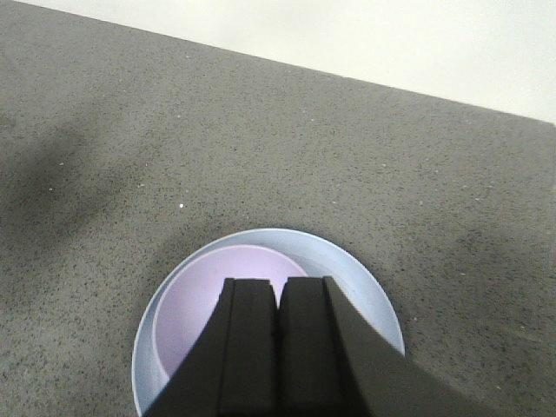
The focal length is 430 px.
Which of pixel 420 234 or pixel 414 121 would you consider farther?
pixel 414 121

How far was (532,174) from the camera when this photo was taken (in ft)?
1.628

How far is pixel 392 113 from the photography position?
1.842ft

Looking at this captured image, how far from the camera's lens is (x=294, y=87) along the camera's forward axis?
600 mm

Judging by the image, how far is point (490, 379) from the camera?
0.365m

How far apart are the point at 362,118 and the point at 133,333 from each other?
0.366m

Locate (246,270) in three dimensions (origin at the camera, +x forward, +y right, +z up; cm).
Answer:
(38.9, -3.0, -6.6)

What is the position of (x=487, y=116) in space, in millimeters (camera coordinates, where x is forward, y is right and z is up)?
(553, 262, 102)

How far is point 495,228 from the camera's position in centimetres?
45.4

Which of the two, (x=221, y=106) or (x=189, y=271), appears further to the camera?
(x=221, y=106)

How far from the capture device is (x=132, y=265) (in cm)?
43.9

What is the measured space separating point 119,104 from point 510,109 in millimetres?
507

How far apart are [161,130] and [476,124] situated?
39.7cm

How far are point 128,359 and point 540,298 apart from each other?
379 millimetres

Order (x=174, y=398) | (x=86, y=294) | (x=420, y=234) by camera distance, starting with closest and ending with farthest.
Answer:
(x=174, y=398) < (x=86, y=294) < (x=420, y=234)

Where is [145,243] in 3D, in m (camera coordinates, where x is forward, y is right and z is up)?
(0.454, -0.141, -0.049)

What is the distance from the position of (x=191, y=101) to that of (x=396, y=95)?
0.276 metres

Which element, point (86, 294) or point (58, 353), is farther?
point (86, 294)

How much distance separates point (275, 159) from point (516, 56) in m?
0.296

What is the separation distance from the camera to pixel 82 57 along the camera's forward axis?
65.4 centimetres

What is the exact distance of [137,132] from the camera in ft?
1.819

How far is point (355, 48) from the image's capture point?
0.568m

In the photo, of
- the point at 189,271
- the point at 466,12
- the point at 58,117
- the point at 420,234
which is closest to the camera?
the point at 189,271
